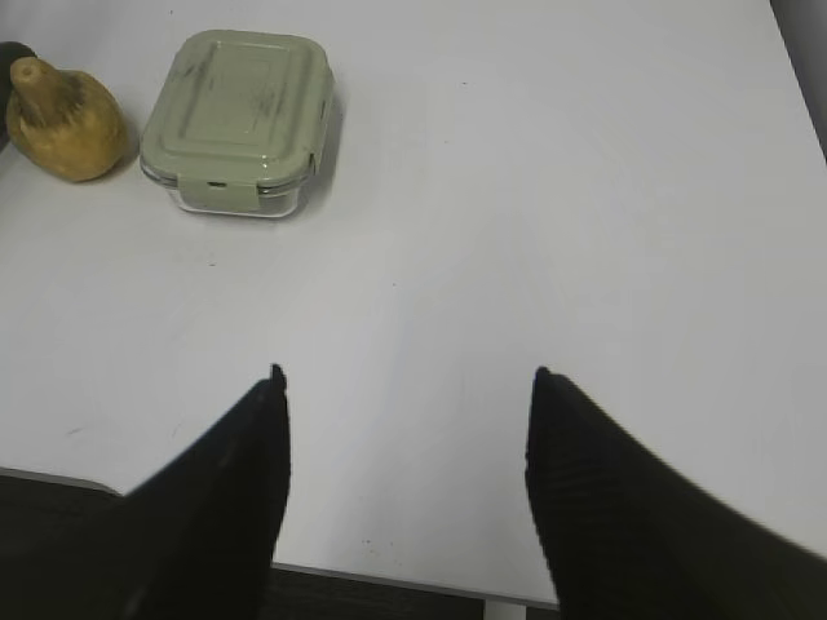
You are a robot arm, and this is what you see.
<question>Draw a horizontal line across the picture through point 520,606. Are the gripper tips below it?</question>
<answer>no</answer>
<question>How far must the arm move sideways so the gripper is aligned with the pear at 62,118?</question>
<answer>left: 203 millimetres</answer>
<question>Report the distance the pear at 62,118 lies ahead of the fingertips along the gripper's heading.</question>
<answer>298 millimetres</answer>
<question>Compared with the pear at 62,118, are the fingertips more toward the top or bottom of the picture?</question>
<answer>bottom</answer>
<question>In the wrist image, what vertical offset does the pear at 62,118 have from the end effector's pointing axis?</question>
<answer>up: 6 millimetres</answer>
